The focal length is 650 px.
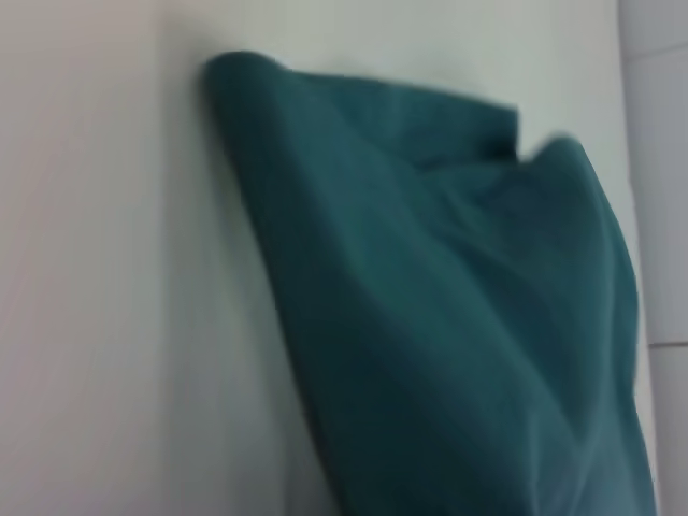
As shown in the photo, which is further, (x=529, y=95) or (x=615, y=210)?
(x=615, y=210)

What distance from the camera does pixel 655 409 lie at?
802 mm

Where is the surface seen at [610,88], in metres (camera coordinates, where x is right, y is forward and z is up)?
(0.325, 0.788, 0.208)

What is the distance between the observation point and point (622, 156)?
31.93 inches

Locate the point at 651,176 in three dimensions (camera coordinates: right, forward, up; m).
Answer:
(0.407, 0.856, 0.111)

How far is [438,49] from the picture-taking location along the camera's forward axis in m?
0.325

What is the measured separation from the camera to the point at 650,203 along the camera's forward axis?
33.47 inches

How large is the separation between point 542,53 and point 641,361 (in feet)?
1.340

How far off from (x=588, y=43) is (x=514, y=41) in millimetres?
297

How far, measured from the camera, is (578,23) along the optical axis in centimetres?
66.1

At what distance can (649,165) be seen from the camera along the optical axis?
86.0 cm

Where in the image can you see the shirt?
(452, 324)

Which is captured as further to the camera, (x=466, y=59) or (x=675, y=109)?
(x=675, y=109)

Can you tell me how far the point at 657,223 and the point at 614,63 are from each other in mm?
210

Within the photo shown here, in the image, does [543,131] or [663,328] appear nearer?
[543,131]

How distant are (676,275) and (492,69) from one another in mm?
550

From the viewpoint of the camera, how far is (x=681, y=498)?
77.2cm

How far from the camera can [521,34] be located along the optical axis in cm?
46.2
